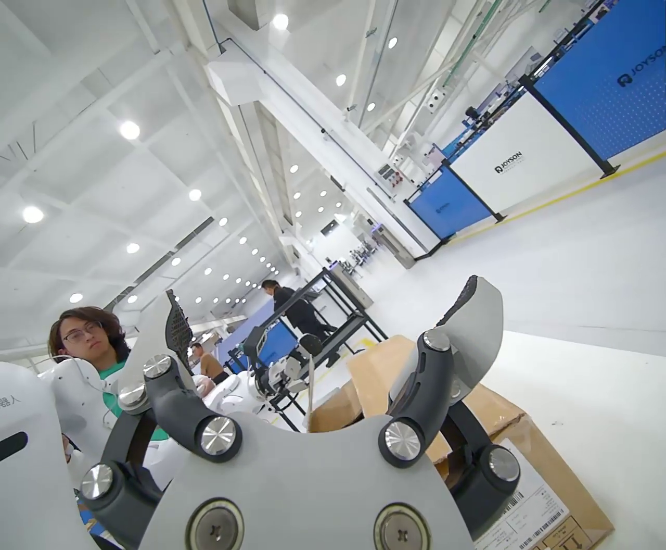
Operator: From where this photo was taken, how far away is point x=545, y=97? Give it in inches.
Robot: 77.9
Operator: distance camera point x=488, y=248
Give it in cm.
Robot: 271.4
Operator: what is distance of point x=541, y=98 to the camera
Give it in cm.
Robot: 200.8
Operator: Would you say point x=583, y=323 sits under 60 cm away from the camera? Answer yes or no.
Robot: no
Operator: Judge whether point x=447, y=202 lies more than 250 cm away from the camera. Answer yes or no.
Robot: yes
